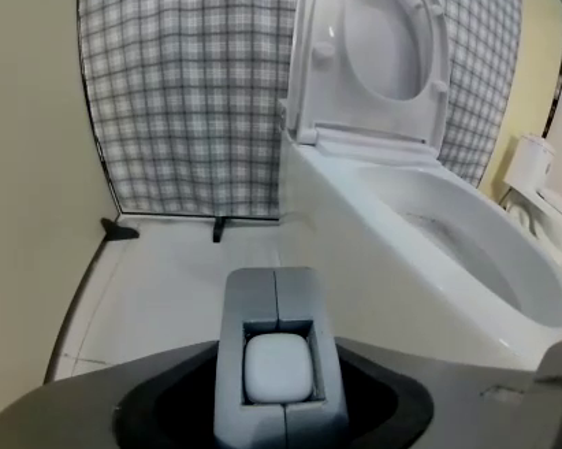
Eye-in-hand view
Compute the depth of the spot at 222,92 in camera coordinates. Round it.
about 55 cm

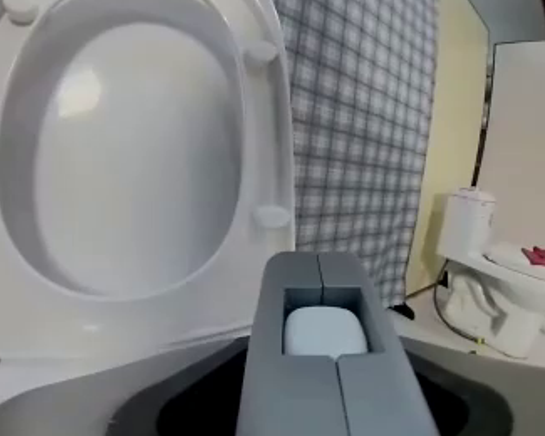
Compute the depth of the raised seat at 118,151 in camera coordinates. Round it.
about 24 cm

